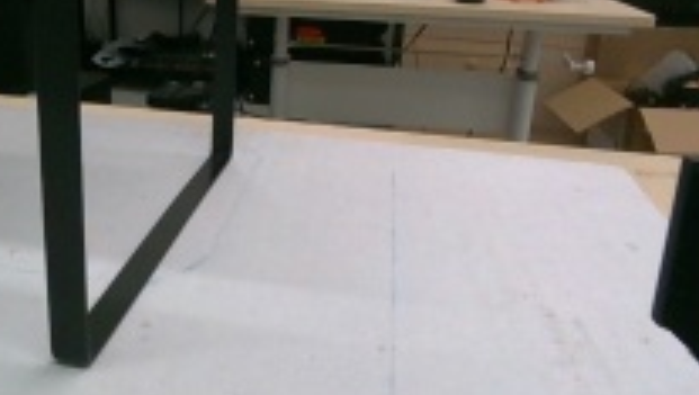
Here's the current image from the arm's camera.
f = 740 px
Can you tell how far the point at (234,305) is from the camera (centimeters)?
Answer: 26.1 cm
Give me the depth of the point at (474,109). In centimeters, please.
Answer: 180.8 cm
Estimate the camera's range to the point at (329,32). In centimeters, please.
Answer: 270.2 cm
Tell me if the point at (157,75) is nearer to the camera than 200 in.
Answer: yes
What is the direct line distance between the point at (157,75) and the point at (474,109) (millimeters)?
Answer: 1563 mm
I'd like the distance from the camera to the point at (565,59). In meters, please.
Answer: 2.326 m
